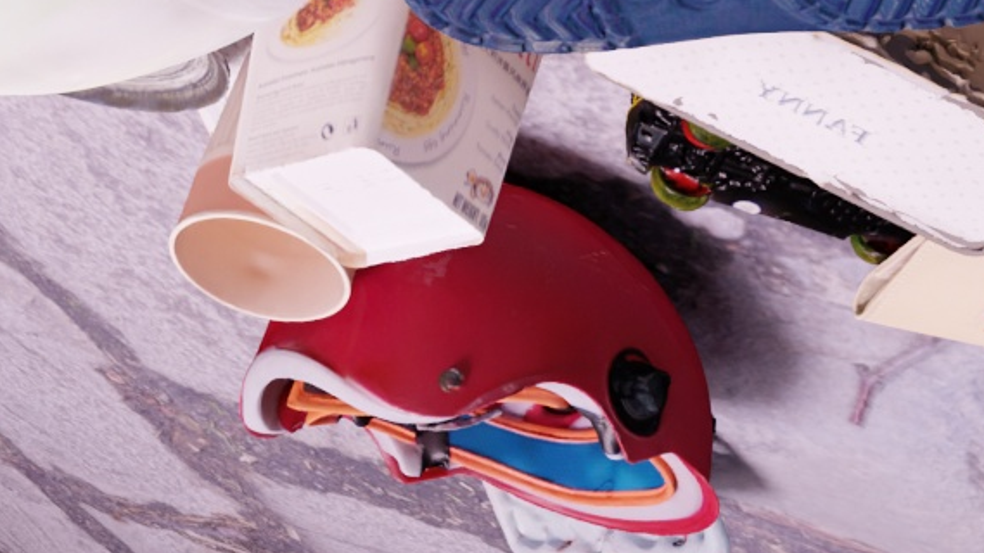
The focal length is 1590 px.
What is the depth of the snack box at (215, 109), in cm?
82.8
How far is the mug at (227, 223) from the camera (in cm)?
73.0
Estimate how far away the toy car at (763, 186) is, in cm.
63.7
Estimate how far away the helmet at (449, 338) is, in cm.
79.0
